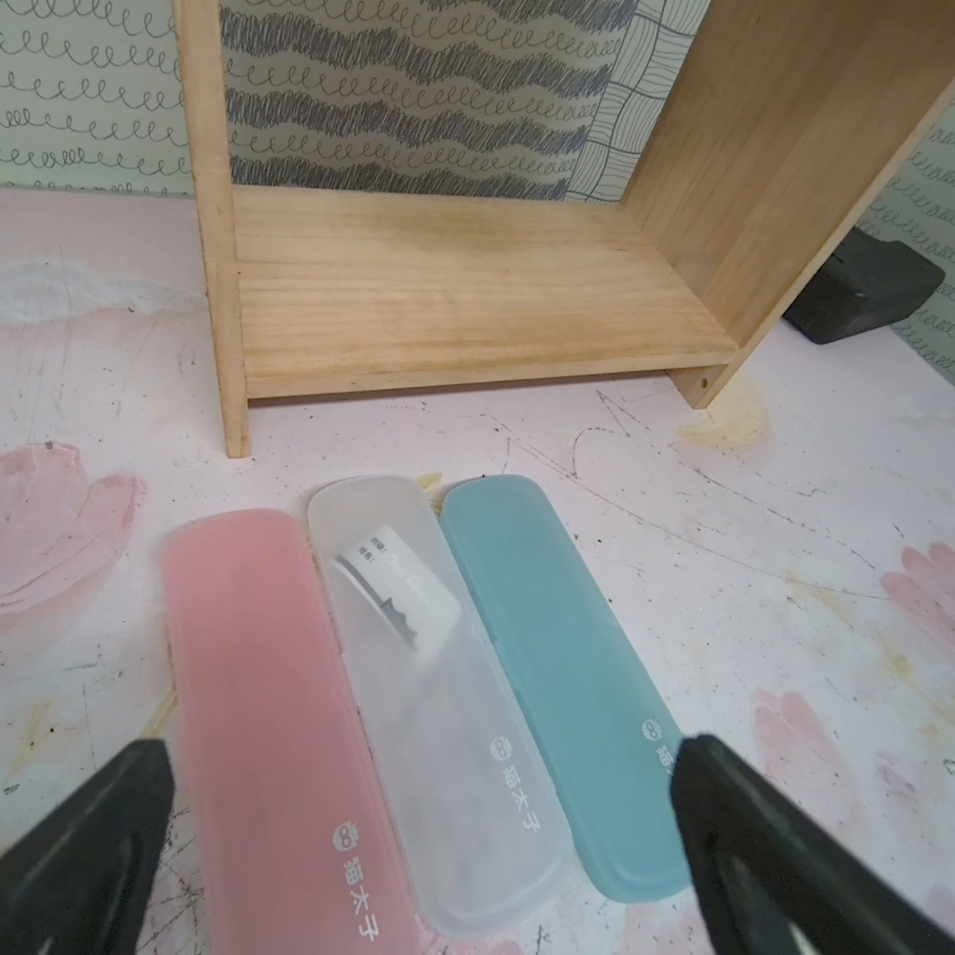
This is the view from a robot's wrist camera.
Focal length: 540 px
gripper pushed 2.1 inches where it points... still short of the light blue case at column 594, row 707?
Answer: Yes.
The gripper should point straight at the pink case at column 275, row 767. How far must it move in each in-plane direction?
Answer: Shift 2.5 inches to the left and 5.1 inches down.
Please say whether the light blue case at column 594, row 707 lies to the right of the robot's hand.
Answer: Yes.
What advance is still needed to bring the fingertips level with the pink case at column 275, row 767?
Answer: Still 3.6 inches.
